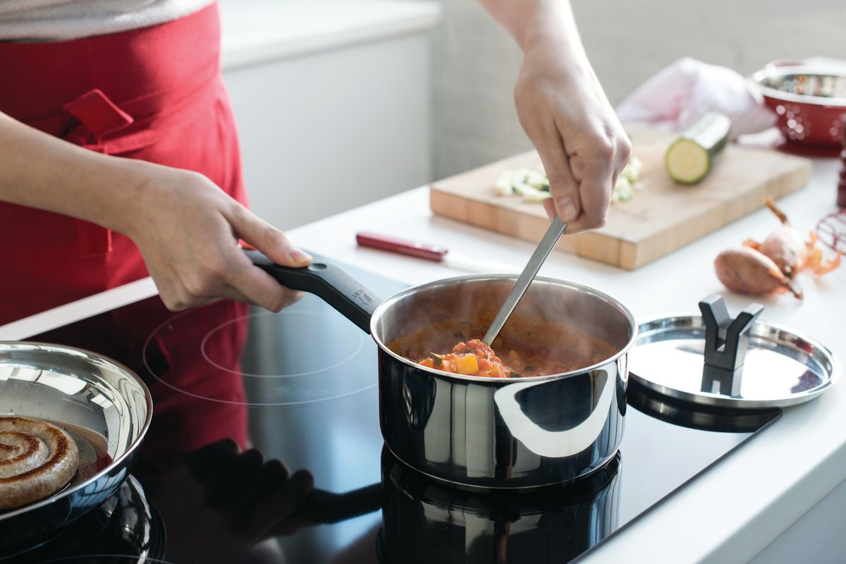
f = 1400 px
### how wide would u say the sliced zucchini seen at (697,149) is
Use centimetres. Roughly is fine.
around 4 centimetres

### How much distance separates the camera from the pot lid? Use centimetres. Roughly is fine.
around 103 centimetres

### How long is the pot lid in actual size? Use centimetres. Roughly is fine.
around 15 centimetres

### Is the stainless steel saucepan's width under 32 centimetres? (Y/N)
Y

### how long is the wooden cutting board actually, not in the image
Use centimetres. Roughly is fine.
around 37 centimetres

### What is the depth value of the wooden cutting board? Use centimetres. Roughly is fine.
around 138 centimetres

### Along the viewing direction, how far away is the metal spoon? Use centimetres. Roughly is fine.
around 97 centimetres

